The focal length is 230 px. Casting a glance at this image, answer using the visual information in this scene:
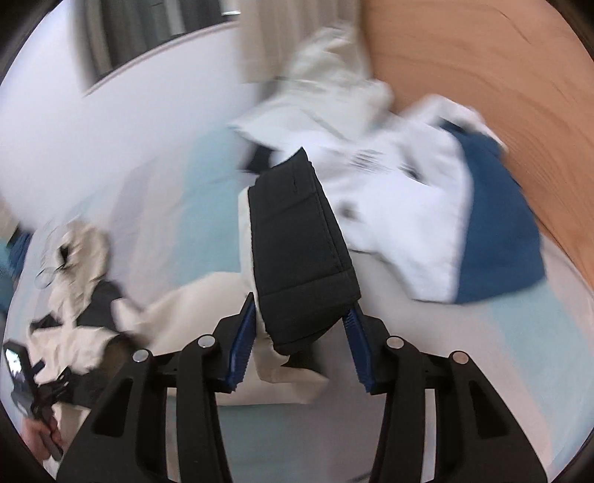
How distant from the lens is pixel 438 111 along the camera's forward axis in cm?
31.0

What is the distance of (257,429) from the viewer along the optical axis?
173 mm

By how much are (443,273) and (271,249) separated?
0.679 feet

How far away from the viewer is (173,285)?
338 millimetres

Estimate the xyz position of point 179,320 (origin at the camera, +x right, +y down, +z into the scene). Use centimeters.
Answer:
(-13.6, 8.4, 21.3)

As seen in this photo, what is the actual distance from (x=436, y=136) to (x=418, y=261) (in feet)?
0.644

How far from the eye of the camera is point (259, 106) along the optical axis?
0.648 metres

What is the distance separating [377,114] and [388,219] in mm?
472

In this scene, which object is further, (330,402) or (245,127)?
(245,127)

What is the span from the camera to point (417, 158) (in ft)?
1.025

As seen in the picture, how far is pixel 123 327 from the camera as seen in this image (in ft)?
0.684

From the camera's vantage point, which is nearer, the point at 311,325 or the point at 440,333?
the point at 311,325

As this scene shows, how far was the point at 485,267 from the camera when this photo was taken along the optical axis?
8.81 inches

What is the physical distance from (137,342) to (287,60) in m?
0.801

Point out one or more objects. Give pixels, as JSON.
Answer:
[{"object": "wooden headboard", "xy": [501, 74]}, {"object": "jacket", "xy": [82, 282]}]

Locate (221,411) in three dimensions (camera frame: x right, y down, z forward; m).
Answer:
(-0.091, 0.184, 0.189)

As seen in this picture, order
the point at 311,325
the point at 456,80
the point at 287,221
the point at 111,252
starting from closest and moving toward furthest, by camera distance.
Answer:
the point at 311,325 → the point at 287,221 → the point at 456,80 → the point at 111,252

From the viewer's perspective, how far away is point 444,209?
24.9 cm
